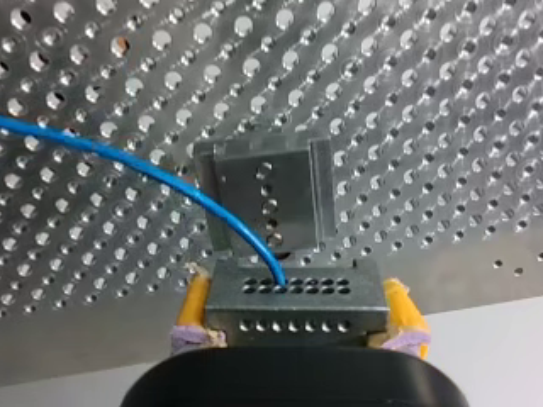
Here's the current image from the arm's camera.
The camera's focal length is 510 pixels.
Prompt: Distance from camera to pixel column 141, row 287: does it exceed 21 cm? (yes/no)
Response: Yes

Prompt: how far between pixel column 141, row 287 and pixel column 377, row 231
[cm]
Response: 15.5 cm

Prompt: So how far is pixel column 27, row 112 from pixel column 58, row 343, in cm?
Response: 16.8 cm

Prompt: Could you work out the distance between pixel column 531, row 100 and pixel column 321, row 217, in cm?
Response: 17.2 cm

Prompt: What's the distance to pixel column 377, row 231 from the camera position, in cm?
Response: 31.9 cm

